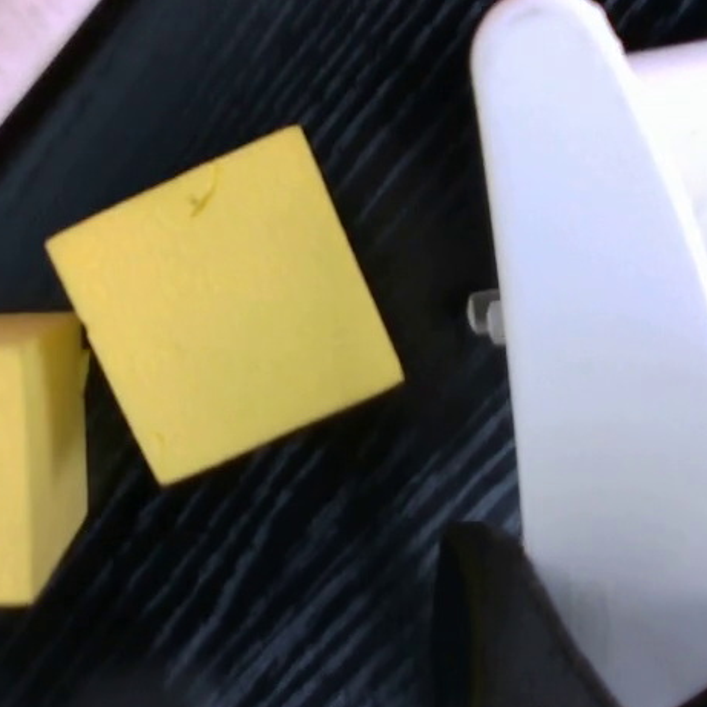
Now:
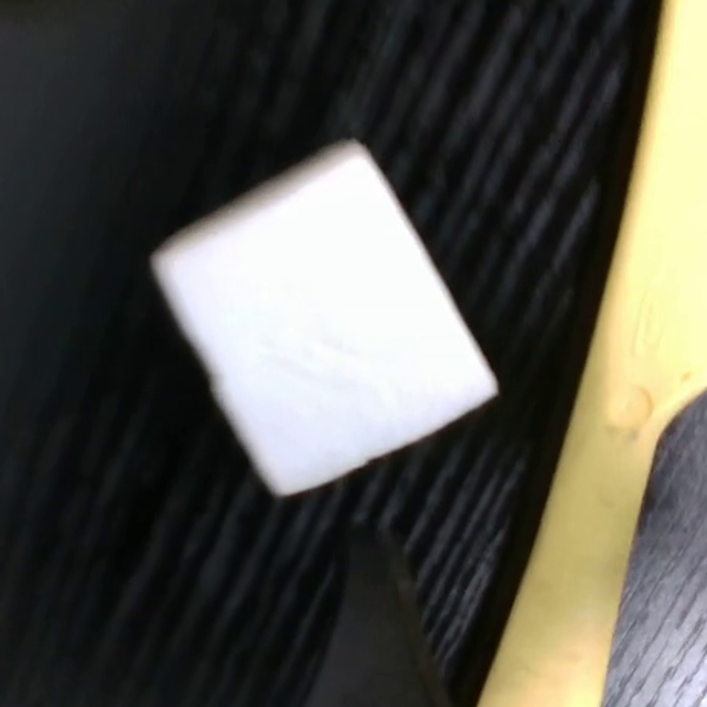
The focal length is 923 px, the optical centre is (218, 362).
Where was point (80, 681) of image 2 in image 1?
out of view
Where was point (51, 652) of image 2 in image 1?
out of view
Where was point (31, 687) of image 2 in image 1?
out of view
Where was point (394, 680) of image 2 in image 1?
on the gripper
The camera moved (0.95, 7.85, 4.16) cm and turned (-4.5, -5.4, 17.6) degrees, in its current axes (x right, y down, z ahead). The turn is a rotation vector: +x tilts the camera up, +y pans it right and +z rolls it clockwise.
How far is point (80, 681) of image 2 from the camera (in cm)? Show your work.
Same point in image 1: out of view, so can't triangulate
Estimated depth ≈ 15.1 cm
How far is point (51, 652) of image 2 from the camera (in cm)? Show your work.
Same point in image 1: out of view, so can't triangulate
Estimated depth ≈ 15.0 cm
